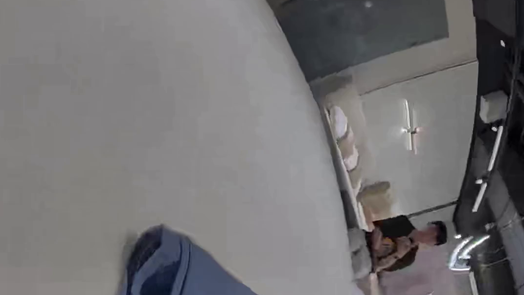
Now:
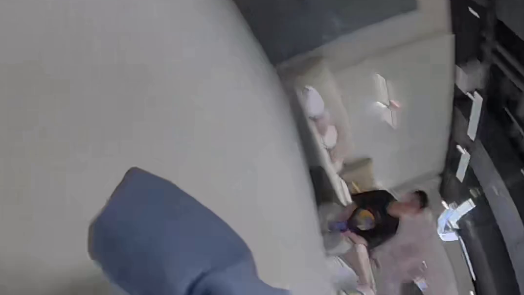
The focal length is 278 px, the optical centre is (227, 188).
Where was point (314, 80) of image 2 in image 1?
[341, 101]
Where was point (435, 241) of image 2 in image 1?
[444, 272]
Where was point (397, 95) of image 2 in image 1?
[419, 121]
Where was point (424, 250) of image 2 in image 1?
[433, 279]
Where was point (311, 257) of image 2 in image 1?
[347, 284]
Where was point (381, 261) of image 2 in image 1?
[390, 288]
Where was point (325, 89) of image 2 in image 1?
[351, 111]
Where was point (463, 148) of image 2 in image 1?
[482, 180]
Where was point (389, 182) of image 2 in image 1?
[406, 209]
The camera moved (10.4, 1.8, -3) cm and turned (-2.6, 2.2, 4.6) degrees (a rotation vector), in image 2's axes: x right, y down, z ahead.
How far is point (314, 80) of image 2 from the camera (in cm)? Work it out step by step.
Match in image 1: (341, 101)
Lens distortion: too large to triangulate
Depth ~ 301.9 cm
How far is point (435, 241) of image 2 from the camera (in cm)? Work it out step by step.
Match in image 1: (444, 272)
Lens distortion: too large to triangulate
Depth ~ 564.0 cm
